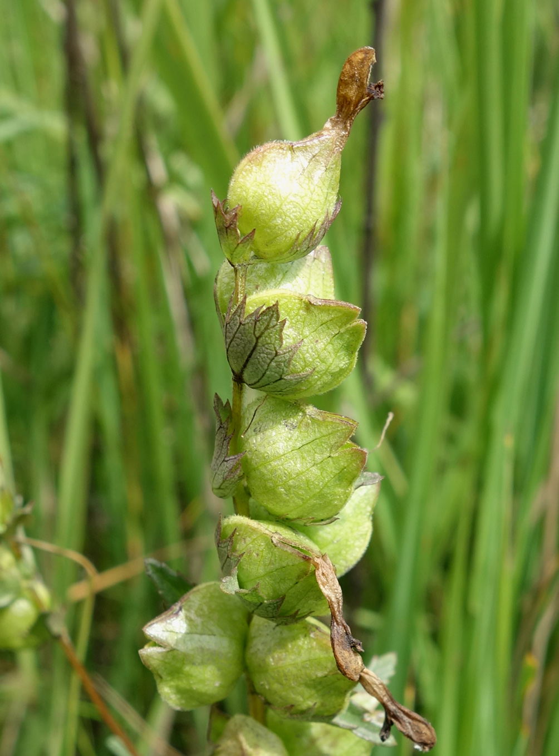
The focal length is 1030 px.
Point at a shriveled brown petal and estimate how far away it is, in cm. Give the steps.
Location: (338, 621)
Opposite edges: (323, 554), (356, 681)
Apparent size = √((356 - 323)² + (681 - 554)²) = 131 px
Actual size ≈ 1.4 cm
Distance from the camera = focal length × actual size / apparent size = 1030 × 1.4 / 131 = 11.0 cm
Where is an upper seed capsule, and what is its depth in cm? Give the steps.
Location: (301, 175)
Opposite edges: (254, 253), (373, 50)
Apparent size = √((373 - 254)² + (253 - 50)²) = 235 px
Actual size ≈ 2.5 cm
Distance from the camera = focal length × actual size / apparent size = 1030 × 2.5 / 235 = 11.0 cm
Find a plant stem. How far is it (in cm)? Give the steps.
Location: (238, 403)
Opposite edges: (240, 264), (240, 514)
Apparent size = 514 - 264 = 250 px
Actual size ≈ 2.7 cm
Distance from the camera = focal length × actual size / apparent size = 1030 × 2.7 / 250 = 11.1 cm
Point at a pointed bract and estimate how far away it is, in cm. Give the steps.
Location: (221, 453)
Opposite edges: (216, 394), (226, 497)
Apparent size = √((226 - 216)² + (497 - 394)²) = 103 px
Actual size ≈ 1.1 cm
Distance from the camera = focal length × actual size / apparent size = 1030 × 1.1 / 103 = 11.0 cm
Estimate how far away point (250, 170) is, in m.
0.108
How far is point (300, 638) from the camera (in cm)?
11.6
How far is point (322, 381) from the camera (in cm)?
10.9
